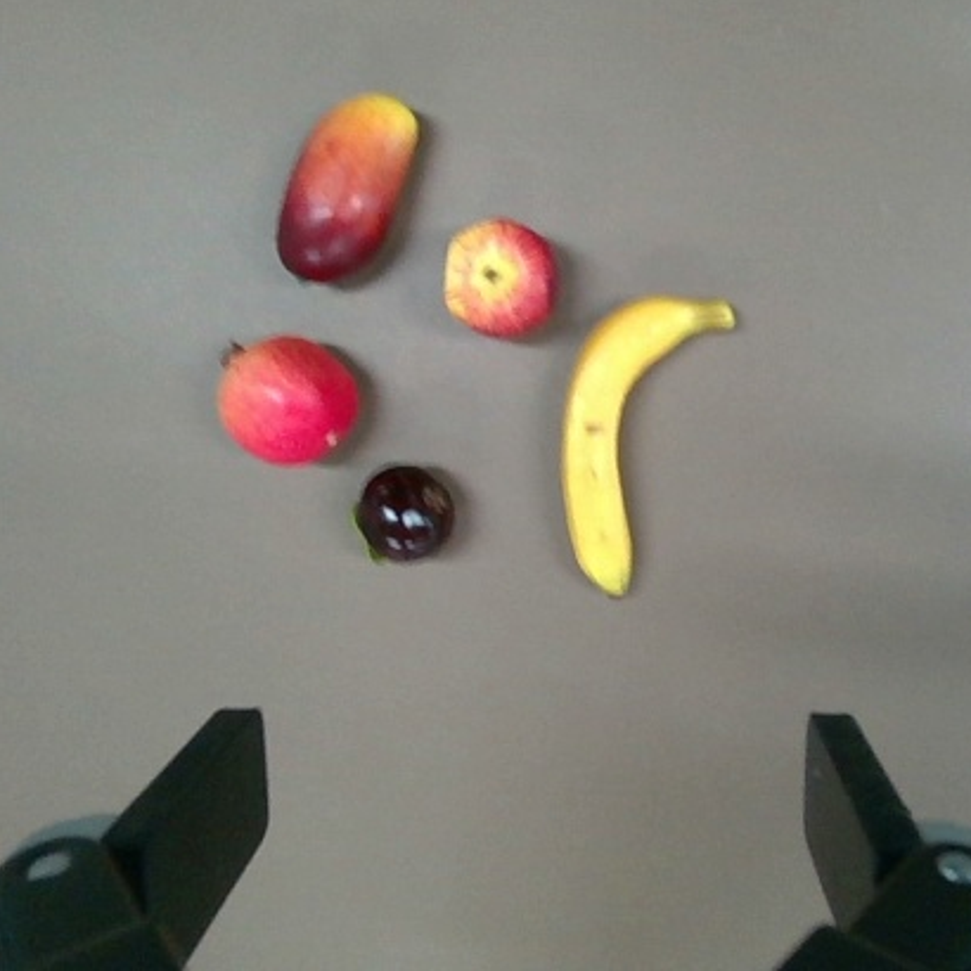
what correction lines the end effector up with the apple at column 503, row 271? horizontal and vertical
Answer: left by 1.6 inches; up by 4.4 inches
what correction lines the end effector up with the banana? horizontal and vertical
Answer: right by 1.6 inches; up by 3.0 inches
what correction lines the end effector up with the plain pinkish-red round fruit at column 287, row 396? horizontal and vertical
Answer: left by 6.6 inches; up by 1.5 inches
How far in front of the end effector tip, along its axis, is the apple at column 503, row 271?
Answer: 14.5 inches
How far is it from the fingertips to the dark fruit at column 403, row 515?
Answer: 15.6 inches
